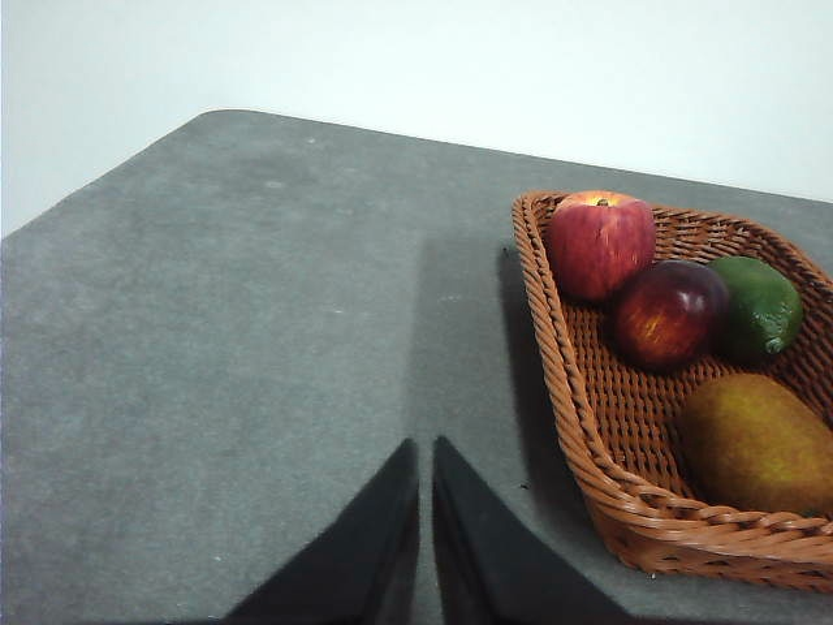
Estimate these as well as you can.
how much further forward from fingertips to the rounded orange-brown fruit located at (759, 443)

115 mm forward.

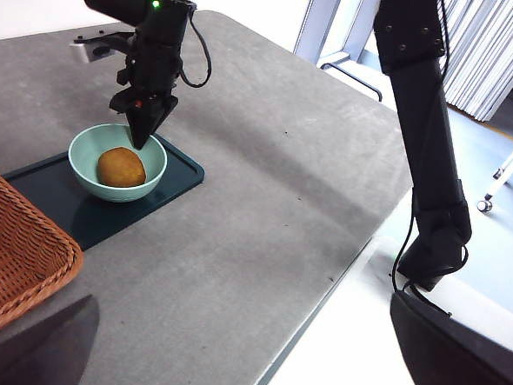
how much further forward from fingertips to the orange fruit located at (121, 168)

405 mm forward.

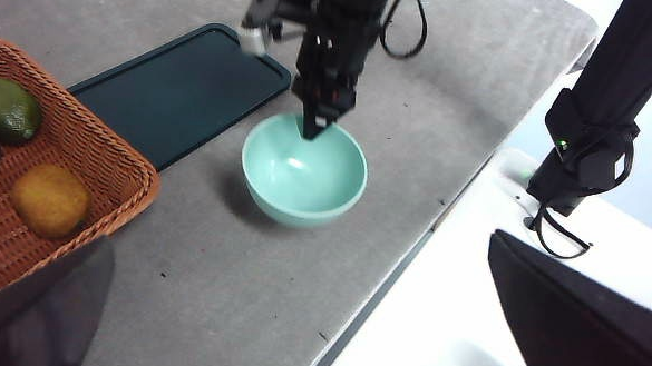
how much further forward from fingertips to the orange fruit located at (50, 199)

293 mm forward.

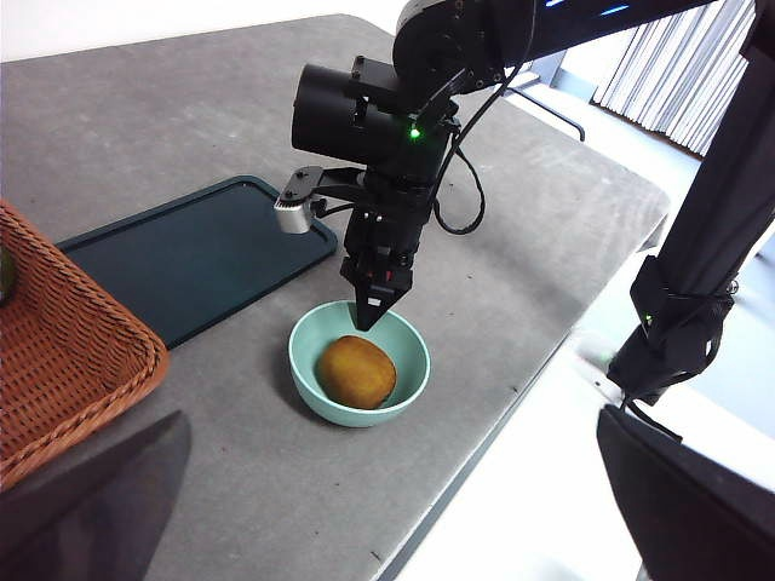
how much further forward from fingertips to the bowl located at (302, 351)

327 mm forward.

